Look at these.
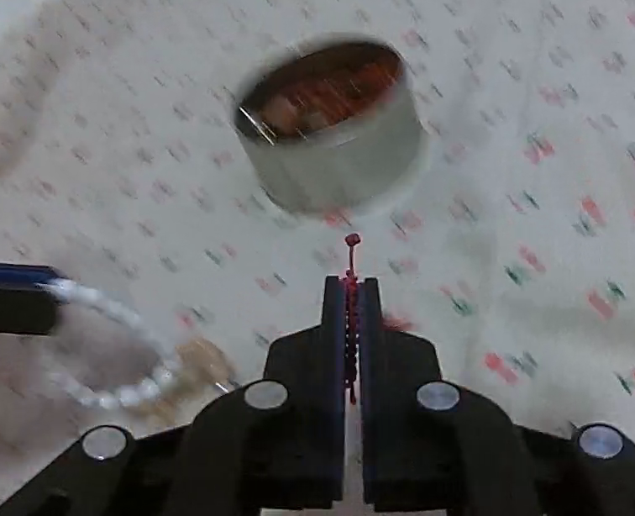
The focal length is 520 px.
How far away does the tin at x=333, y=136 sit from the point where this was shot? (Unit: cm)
I'd estimate 23.5cm.

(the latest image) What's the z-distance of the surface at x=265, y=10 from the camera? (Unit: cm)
Its depth is about 41.9cm.

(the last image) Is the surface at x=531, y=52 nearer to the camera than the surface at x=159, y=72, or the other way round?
The surface at x=531, y=52 is closer.

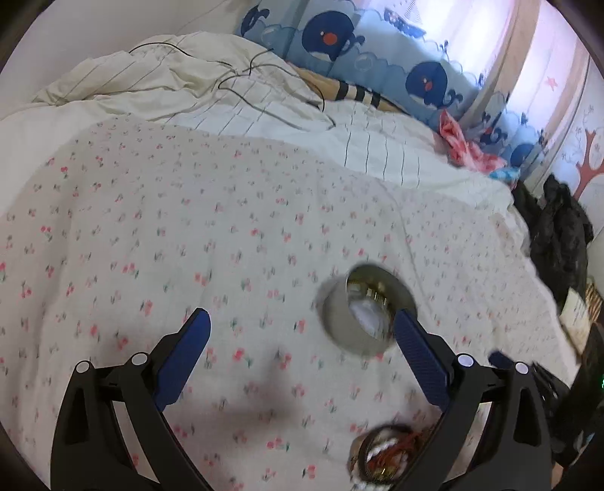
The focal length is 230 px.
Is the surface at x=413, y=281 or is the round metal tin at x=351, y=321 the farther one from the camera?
My answer is the surface at x=413, y=281.

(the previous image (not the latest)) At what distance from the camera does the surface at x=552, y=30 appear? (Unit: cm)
26.7cm from the camera.

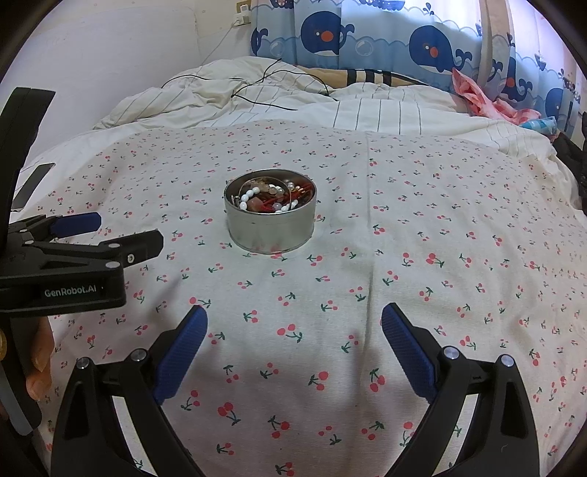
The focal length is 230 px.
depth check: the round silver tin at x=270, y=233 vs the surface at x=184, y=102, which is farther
The surface at x=184, y=102 is deeper.

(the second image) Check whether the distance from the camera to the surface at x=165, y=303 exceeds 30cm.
no

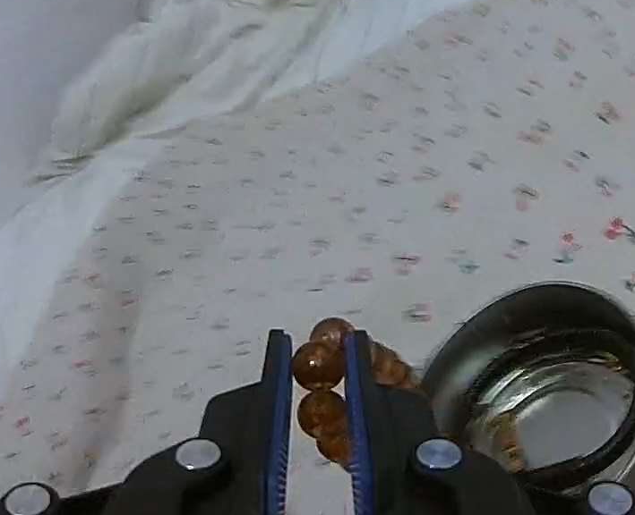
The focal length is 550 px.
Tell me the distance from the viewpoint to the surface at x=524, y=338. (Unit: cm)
It's roughly 21.4cm from the lens.

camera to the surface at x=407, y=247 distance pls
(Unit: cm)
I'd estimate 32.4cm.

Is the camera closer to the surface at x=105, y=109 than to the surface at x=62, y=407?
no

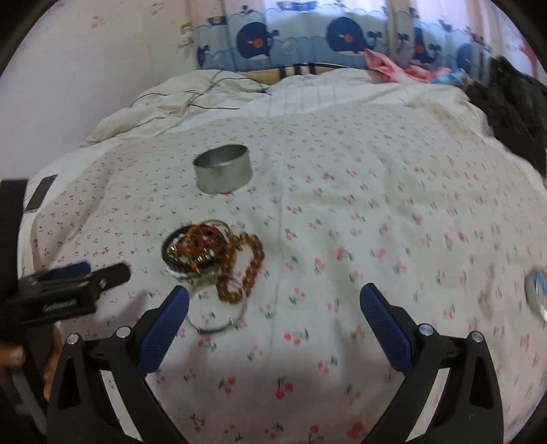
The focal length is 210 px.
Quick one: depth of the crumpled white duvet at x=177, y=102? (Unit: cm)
Maybe 73.1cm.

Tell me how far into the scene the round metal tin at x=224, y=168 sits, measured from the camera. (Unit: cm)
I'd estimate 30.6cm.

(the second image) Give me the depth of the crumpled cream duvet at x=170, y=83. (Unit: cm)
Looks like 41.8cm.

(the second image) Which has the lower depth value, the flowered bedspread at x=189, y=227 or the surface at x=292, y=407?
The closer one is the surface at x=292, y=407.

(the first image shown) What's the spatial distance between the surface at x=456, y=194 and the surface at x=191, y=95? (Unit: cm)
My estimate is 23.6cm.

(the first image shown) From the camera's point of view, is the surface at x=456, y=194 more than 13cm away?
yes

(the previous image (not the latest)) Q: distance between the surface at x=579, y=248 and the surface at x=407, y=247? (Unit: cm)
Just about 10.7cm.

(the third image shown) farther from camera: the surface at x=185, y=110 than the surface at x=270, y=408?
yes

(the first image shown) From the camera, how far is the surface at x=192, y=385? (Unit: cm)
23.4cm.

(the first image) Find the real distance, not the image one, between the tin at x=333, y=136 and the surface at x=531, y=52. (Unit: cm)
It comes to 13.6cm.

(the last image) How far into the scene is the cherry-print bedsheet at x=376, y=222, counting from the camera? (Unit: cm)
Estimated at 22.9cm.

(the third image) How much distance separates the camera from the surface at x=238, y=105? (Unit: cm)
Around 65.2cm.

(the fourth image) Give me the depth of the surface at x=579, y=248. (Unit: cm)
Looks like 24.8cm.

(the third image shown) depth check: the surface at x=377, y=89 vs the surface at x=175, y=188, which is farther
The surface at x=377, y=89 is further.

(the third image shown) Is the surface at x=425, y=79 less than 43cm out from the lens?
no

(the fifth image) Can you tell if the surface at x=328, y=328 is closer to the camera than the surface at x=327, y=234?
yes

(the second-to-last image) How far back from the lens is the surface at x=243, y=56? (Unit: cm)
Looks like 68.8cm.

